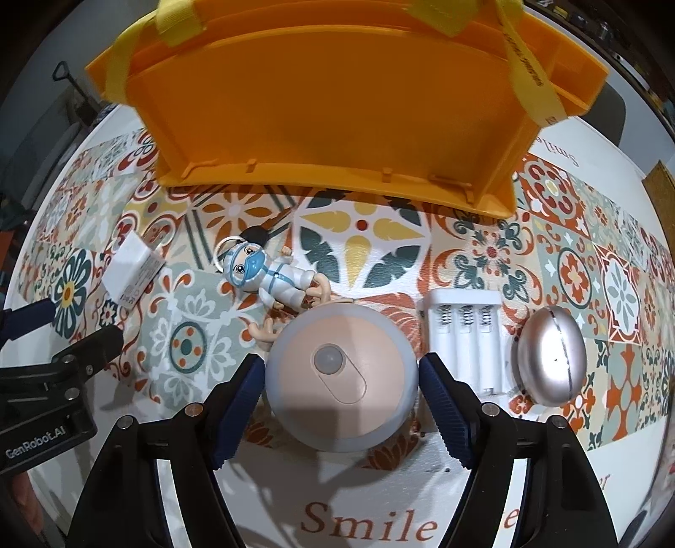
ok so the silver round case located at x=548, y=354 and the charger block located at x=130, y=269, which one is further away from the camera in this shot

the charger block

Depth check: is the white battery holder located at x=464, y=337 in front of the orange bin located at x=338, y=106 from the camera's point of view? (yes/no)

no

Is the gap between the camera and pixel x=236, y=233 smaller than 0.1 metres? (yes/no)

no

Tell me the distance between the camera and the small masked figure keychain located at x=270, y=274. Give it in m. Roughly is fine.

0.13 metres

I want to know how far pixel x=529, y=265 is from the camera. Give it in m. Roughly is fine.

0.16 metres

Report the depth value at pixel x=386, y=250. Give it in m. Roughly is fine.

0.16 metres

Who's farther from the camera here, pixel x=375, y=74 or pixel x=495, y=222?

pixel x=495, y=222

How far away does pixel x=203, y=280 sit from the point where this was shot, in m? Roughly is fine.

0.15 metres

